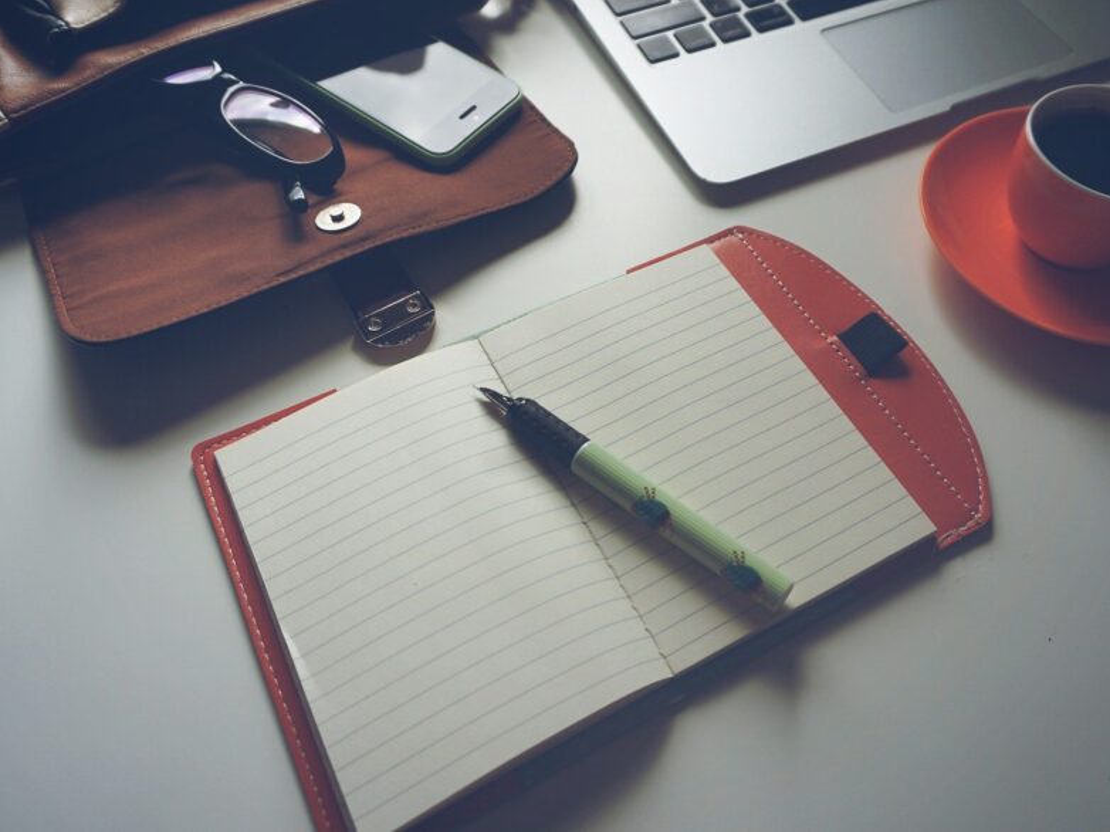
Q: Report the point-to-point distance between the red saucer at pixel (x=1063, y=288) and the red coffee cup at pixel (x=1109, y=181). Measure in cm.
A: Around 4.9 cm.
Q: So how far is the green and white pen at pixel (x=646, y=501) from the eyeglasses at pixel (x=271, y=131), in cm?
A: Around 24.3 cm.
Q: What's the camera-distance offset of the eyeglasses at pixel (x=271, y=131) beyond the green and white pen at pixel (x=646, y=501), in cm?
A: Around 9.6 cm.
